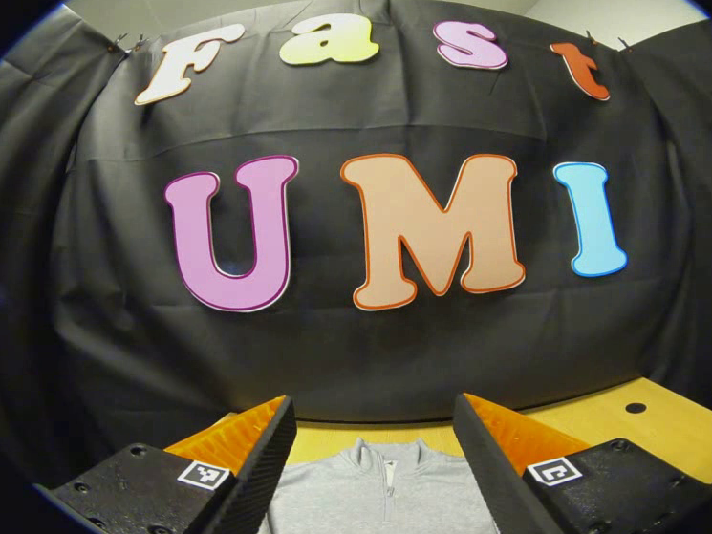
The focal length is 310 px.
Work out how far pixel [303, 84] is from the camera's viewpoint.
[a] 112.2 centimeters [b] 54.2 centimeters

b

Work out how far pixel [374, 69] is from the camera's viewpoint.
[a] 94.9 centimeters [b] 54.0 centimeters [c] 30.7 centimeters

b

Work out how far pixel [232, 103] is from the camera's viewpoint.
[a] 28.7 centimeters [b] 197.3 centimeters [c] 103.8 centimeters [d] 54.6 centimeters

d

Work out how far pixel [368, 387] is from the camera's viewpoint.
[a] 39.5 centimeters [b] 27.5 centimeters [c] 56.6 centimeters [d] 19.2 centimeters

c

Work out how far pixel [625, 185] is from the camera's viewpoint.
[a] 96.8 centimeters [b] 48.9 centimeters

b

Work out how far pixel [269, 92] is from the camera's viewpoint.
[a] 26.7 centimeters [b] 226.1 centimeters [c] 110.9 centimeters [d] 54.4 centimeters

d

